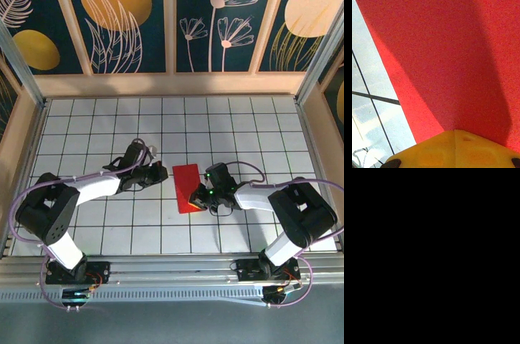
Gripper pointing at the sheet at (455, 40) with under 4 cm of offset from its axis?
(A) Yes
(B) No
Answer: B
